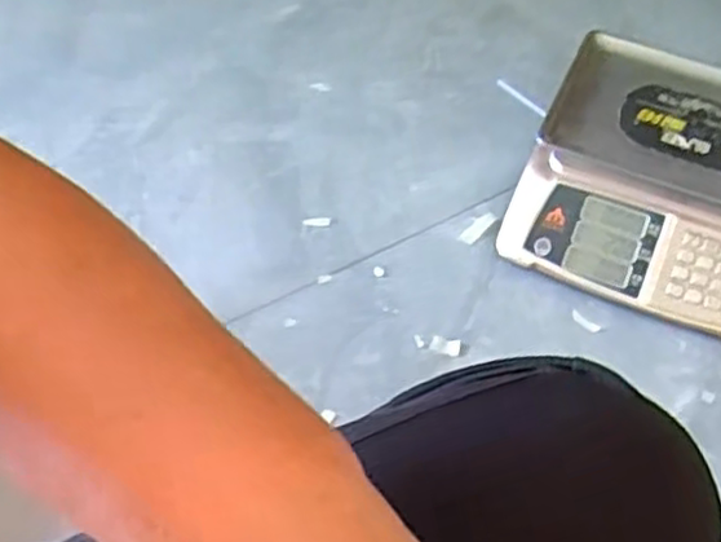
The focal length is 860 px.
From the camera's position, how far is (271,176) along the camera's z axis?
1.049 m

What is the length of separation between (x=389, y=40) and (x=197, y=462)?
3.552 feet

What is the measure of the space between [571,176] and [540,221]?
0.205ft

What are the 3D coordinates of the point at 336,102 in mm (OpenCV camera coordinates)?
(-31, -220, 1136)

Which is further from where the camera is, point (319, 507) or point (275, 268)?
point (275, 268)

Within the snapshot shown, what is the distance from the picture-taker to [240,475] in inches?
8.29

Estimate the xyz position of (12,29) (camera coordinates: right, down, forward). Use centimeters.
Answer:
(-52.8, -36.8, 136.0)

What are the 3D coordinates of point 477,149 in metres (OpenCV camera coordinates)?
(0.150, -0.156, 1.099)

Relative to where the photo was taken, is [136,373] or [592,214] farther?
[592,214]

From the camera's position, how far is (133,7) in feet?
4.210

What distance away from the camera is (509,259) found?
3.149ft

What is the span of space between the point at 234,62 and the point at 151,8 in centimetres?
20.0

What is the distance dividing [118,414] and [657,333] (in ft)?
2.581

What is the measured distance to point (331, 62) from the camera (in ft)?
3.938

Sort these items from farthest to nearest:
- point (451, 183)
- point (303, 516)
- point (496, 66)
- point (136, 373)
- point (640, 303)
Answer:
point (496, 66) > point (451, 183) > point (640, 303) > point (136, 373) > point (303, 516)

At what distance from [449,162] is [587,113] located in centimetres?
18.9

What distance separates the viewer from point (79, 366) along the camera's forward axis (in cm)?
22.7

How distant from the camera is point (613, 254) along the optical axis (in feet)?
3.052

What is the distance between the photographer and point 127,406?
0.219 m

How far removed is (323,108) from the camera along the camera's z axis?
1129 millimetres

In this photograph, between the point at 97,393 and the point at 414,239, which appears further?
the point at 414,239

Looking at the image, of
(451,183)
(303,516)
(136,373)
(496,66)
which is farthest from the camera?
(496,66)

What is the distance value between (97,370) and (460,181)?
33.85 inches
